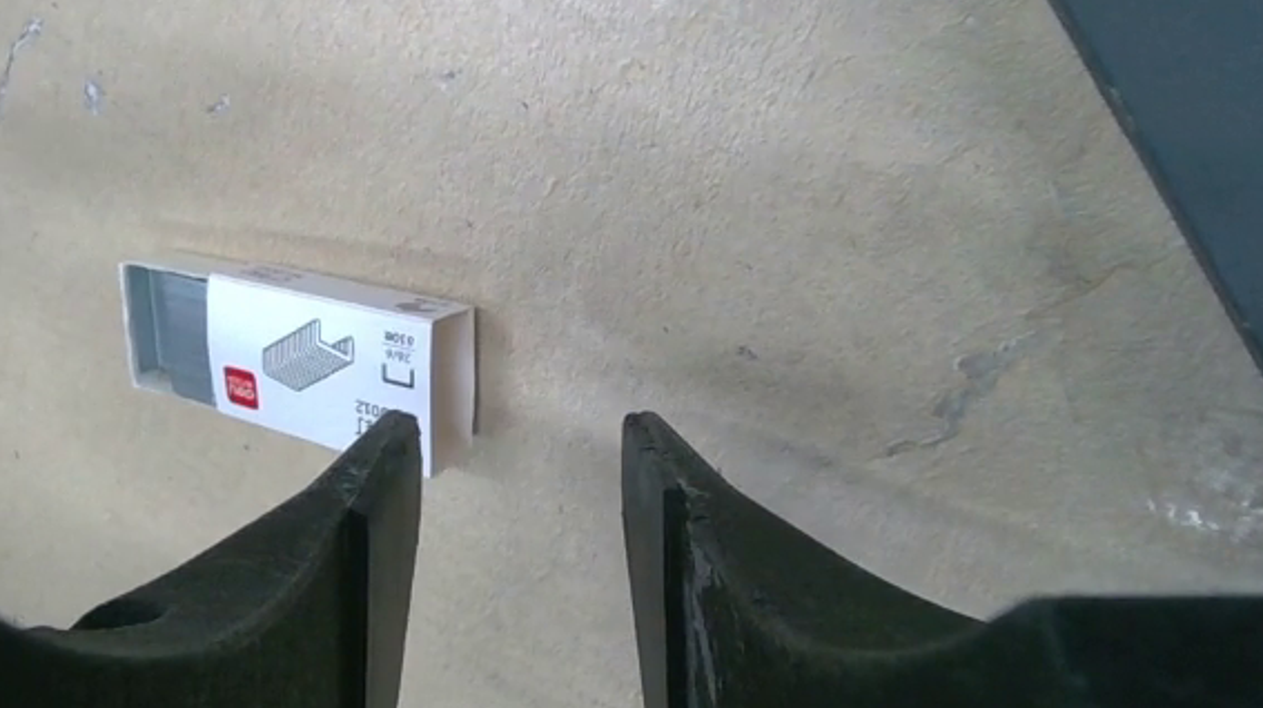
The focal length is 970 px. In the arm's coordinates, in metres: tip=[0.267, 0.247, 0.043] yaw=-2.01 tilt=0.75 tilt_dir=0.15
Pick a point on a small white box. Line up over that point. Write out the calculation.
Small white box: at (326, 350)
Going straight down, the gripper lands at: (602, 371)
Error right in the picture ≈ -0.048 m
Error up in the picture ≈ 0.002 m
Picture right, in the arm's axes = (cos(yaw), sin(yaw)) = (cos(-2.01), sin(-2.01)) = (-0.425, -0.905)
Picture up, in the arm's axes = (-sin(yaw), cos(yaw)) = (0.905, -0.425)
Move = error right × picture right + error up × picture up = -0.048 × (-0.425, -0.905) + 0.002 × (0.905, -0.425) = (0.022, 0.043) m
New position = tip + move = (0.267, 0.247) + (0.022, 0.043) = (0.289, 0.290) m
Length of the move = √(0.022² + 0.043²) = 0.048 m
Lined up to begin with (within 0.02 m)? 0.048 ≥ 0.02, so no
